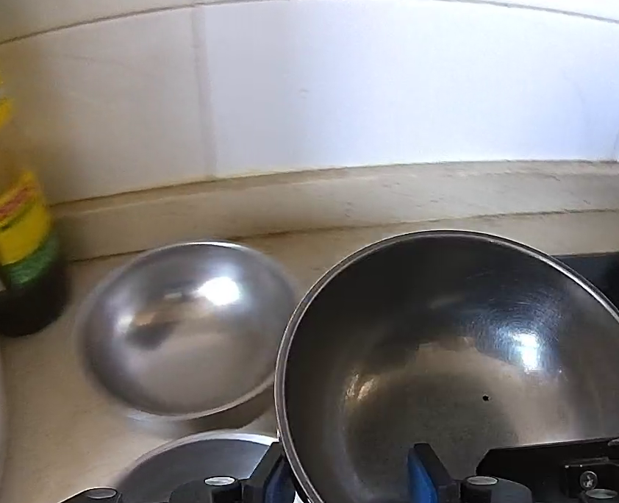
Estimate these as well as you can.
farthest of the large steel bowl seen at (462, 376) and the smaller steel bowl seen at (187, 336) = the smaller steel bowl
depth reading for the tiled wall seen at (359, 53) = 33.0 centimeters
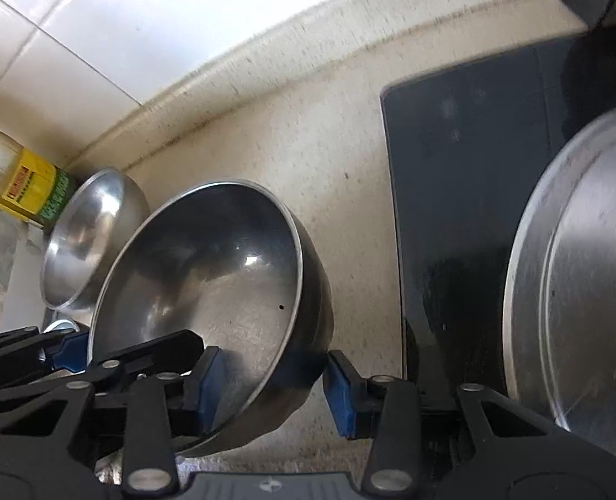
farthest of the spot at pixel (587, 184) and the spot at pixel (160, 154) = the spot at pixel (160, 154)
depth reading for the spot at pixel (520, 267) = 13.4 centimeters
